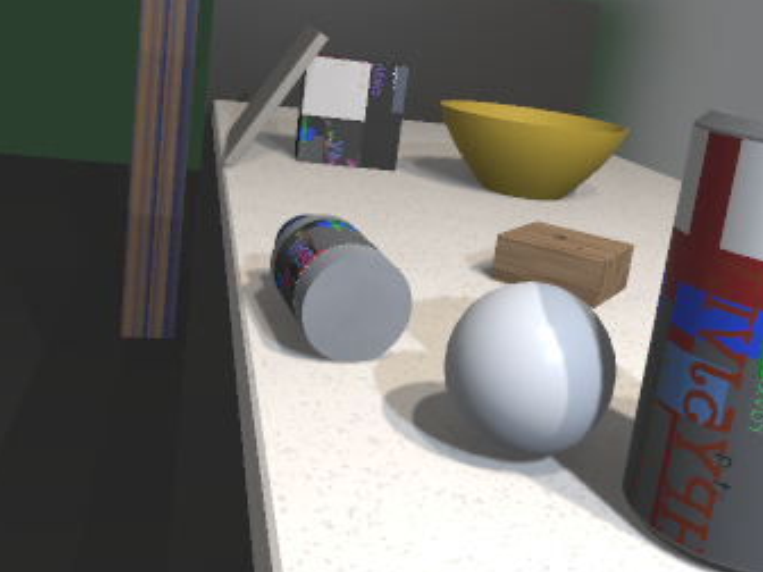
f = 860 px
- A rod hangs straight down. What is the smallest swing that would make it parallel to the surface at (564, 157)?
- 32 degrees.
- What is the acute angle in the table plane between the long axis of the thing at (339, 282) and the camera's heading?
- 20 degrees.
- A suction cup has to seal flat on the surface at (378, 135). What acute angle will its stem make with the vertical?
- 90 degrees.
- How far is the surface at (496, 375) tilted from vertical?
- 12 degrees.
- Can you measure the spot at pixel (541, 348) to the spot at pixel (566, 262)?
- 20.7 cm.
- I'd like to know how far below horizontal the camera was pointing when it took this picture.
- 17 degrees.
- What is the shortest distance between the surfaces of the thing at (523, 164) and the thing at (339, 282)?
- 29.7 cm.
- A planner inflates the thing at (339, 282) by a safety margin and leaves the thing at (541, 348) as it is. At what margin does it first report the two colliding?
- 4.6 cm.
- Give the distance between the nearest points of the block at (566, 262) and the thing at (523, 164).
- 17.4 cm.
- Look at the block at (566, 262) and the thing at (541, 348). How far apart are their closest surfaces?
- 14.9 cm.
